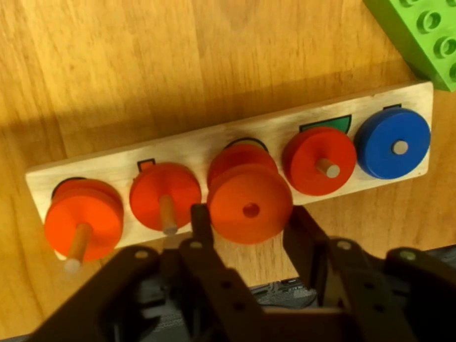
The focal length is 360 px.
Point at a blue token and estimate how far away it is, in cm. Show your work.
Pixel: (390, 154)
Edges: (368, 118), (416, 167)
Size in pixels = sqrt((416 - 368)**2 + (167 - 118)**2) = 69 px
Actual size ~ 3.6 cm
Distance = focal length * actual size / size in pixels = 360 * 3.6 / 69 = 18.8 cm
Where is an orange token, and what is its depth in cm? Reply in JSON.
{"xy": [245, 191], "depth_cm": 15.3}
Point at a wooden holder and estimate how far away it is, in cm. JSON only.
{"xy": [182, 143], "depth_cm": 17.9}
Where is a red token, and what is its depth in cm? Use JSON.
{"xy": [238, 155], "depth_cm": 17.0}
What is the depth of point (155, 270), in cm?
11.7
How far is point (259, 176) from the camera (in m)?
0.15
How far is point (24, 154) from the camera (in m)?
0.19
